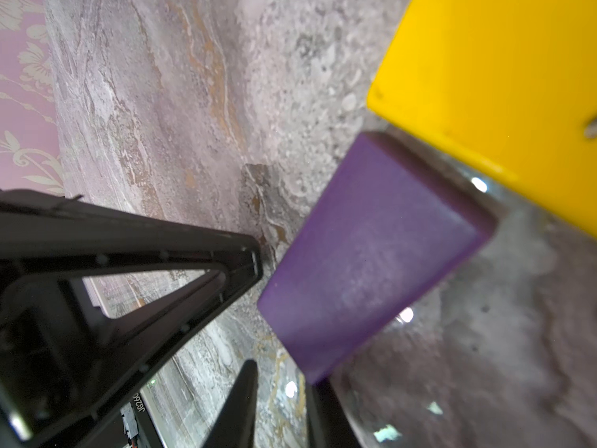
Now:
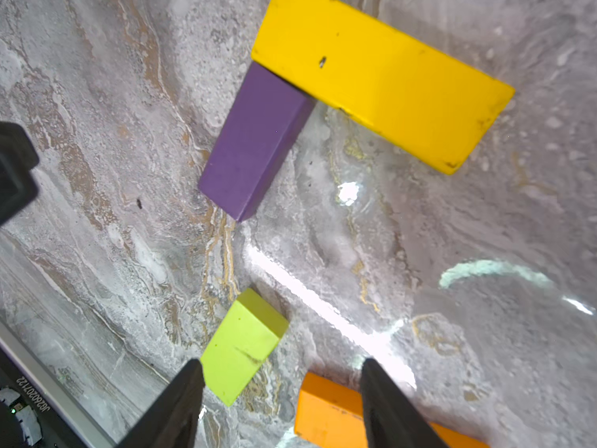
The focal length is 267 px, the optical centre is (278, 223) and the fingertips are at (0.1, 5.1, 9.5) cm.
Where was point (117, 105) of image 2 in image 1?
[184, 147]
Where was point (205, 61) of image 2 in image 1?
[285, 91]
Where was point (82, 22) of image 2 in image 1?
[152, 45]
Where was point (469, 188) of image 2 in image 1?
out of view
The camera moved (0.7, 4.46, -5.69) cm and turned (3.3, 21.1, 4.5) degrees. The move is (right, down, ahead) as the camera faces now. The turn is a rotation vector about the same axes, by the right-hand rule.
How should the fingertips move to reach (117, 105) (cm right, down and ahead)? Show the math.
Match in image 1: (184, 147)
Lens distortion: small
With the camera's turn undone = (184, 147) rotated by (-3.3, -21.1, -4.5) degrees = (46, 161)
Parallax in x = 46 − 117 = -71 px
Pixels from centre = 46 − 278 = -232 px
Depth = (focal length × move right − pixels from centre × move ahead) ÷ parallax = (267 × 0.7 − (-232) × (-5.69)) ÷ (-71) = (186.9 − 1320.08) ÷ (-71) = -1133.18 ÷ (-71) = 16.0 cm
Right of the camera ≈ -9.7 cm
Down from the camera ≈ -6.6 cm
From the fingertips = (right, down, depth) − fingertips = (-9.7, -6.6, 16.0) − (0.1, 5.1, 9.5) = (-9.8, -11.7, 6.5) cm
Would the fingertips close on that exact spot? no
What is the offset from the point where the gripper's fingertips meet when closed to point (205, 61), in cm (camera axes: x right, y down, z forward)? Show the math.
Match in image 1: (285, 91)
Lens distortion: small, but non-square pixels can throw off triangulation
Depth ≈ 13.5 cm
Right of the camera ≈ -3.7 cm
Down from the camera ≈ -7.6 cm
From the fingertips = (right, down, depth) − fingertips = (-3.7, -7.6, 13.5) − (0.1, 5.1, 9.5) = (-3.8, -12.7, 4.0) cm
Would the fingertips close on that exact spot? no
